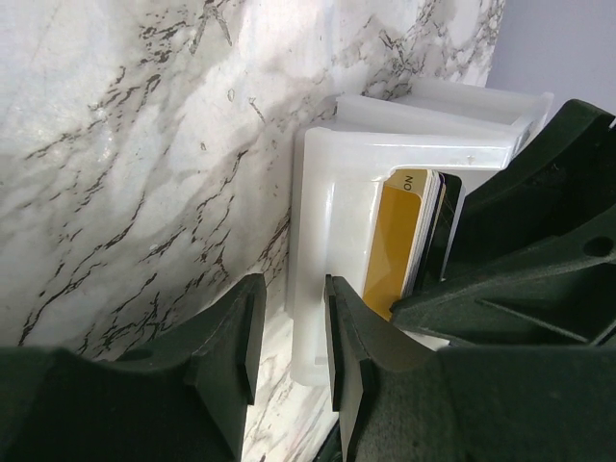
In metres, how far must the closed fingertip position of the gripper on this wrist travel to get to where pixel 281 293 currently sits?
0.05

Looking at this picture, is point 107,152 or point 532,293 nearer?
point 107,152

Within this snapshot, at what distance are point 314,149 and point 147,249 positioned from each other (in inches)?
2.54

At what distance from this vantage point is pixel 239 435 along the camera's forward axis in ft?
0.38

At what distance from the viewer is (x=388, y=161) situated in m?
0.14

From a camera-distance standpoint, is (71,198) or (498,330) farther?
(498,330)

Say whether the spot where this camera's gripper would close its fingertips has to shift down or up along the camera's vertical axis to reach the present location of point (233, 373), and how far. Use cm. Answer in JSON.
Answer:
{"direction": "down", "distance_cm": 2.0}

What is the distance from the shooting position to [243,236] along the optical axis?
0.15 metres

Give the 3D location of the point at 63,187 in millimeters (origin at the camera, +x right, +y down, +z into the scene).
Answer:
(-57, -11, 85)

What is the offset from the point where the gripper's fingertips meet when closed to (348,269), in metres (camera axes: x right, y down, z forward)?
(0.022, -0.005, 0.005)

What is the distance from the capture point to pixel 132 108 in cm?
9.3

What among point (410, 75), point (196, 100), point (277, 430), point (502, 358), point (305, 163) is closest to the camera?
point (502, 358)

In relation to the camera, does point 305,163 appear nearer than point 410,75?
Yes

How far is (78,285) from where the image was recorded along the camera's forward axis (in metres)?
0.10

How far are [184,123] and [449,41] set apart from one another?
24.9 cm

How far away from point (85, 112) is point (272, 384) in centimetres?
18.5

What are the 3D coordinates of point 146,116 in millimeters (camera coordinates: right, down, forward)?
(-42, -31, 97)

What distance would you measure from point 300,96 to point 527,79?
411mm

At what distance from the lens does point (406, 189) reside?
15.6 cm

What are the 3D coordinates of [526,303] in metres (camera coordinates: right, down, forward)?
(0.091, 0.029, 0.157)

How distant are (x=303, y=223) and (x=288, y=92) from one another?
0.163 feet

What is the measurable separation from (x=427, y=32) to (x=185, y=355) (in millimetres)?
247

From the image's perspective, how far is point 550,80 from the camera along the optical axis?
42.9cm

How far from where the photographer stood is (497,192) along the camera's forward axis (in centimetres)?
17.7

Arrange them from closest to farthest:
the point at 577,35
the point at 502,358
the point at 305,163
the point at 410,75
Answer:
the point at 502,358 → the point at 305,163 → the point at 410,75 → the point at 577,35

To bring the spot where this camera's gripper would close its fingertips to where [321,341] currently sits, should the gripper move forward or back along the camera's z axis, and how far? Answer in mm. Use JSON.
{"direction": "forward", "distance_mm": 21}

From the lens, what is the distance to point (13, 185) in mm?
77
